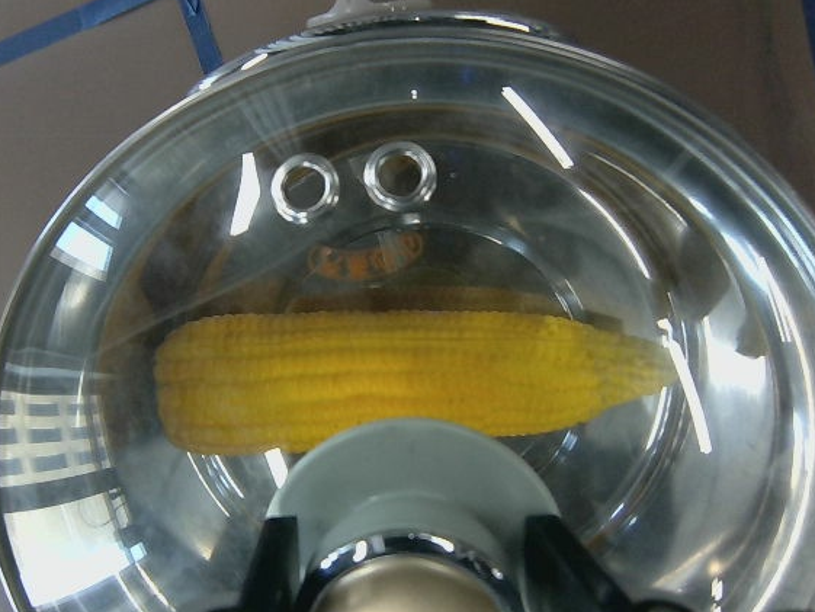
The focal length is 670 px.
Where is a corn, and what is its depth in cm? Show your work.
Position in the image: (250, 383)
Opposite edges: (157, 387), (671, 367)
Apparent size = √((671 − 157)² + (387 − 367)²) = 514 px
Physical size ≈ 17.2 cm
Distance from the camera = focal length × physical size ÷ apparent size = 670 × 17.2 ÷ 514 = 22.4 cm
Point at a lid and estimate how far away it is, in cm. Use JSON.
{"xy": [295, 211], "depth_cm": 21.2}
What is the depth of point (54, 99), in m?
0.309
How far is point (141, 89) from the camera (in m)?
0.303
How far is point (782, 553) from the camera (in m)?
0.188
